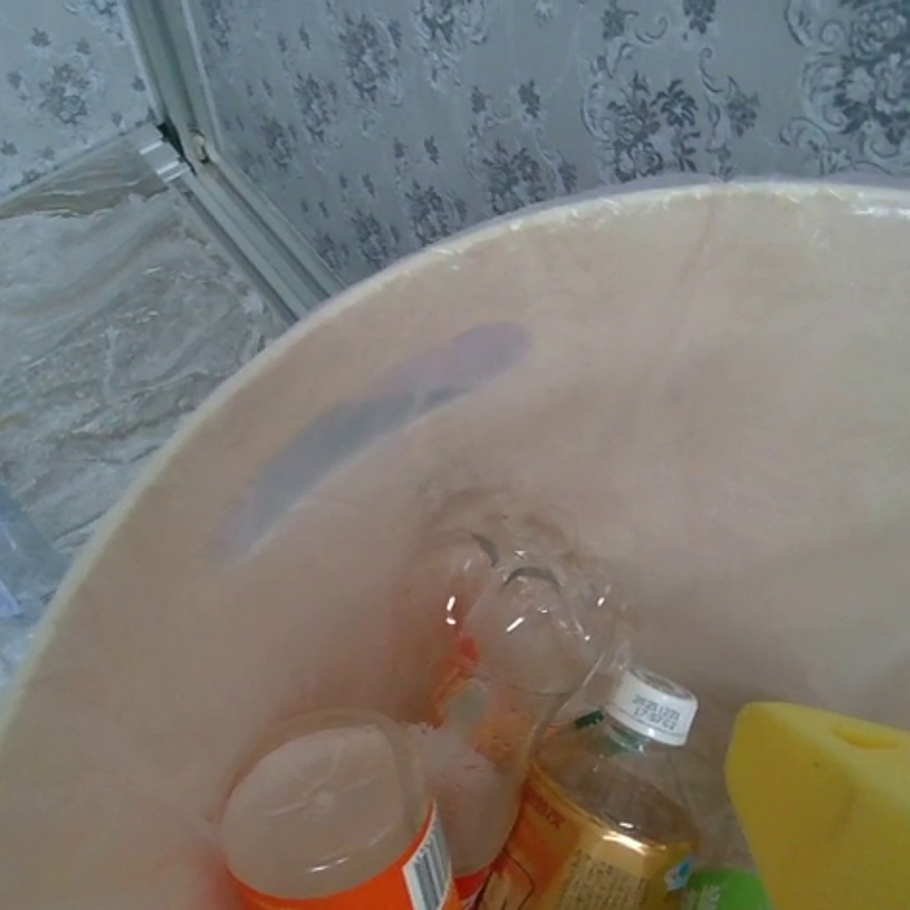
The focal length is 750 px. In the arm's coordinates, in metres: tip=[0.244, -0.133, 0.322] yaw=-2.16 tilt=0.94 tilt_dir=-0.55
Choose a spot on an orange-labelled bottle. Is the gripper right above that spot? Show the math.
Orange-labelled bottle: pixel (340, 828)
Spot straight below the gripper: (386, 806)
Offset right in the picture: about -0.011 m
Offset up in the picture: about -0.005 m
Picture right, in the arm's axes = (cos(yaw), sin(yaw)) = (cos(-2.16), sin(-2.16)) = (-0.556, -0.831)
Picture up, in the arm's axes = (-sin(yaw), cos(yaw)) = (0.831, -0.556)
Move = offset right * picture right + offset up * picture up = -0.011 * (-0.556, -0.831) + (-0.005) * (0.831, -0.556) = (0.002, 0.012) m
Goal = tip + move = (0.244, -0.133) + (0.002, 0.012) = (0.246, -0.121) m
Distance to move = sqrt(0.002^2 + 0.012^2) = 0.012 m
Lined up (within 0.02 m)? 0.012 < 0.02, so yes
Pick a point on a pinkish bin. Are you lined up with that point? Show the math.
Pinkish bin: pixel (599, 384)
Spot straight below the gripper: (386, 806)
Offset right in the picture: about 0.060 m
Offset up in the picture: about 0.095 m
Picture right, in the arm's axes = (cos(yaw), sin(yaw)) = (cos(-2.16), sin(-2.16)) = (-0.556, -0.831)
Picture up, in the arm's axes = (-sin(yaw), cos(yaw)) = (0.831, -0.556)
Move = offset right * picture right + offset up * picture up = 0.060 * (-0.556, -0.831) + 0.095 * (0.831, -0.556) = (0.046, -0.103) m
Goal = tip + move = (0.244, -0.133) + (0.046, -0.103) = (0.290, -0.236) m
Distance to move = sqrt(0.046^2 + (-0.103)^2) = 0.113 m
Lined up (within 0.02 m)? 0.113 >= 0.02, so no
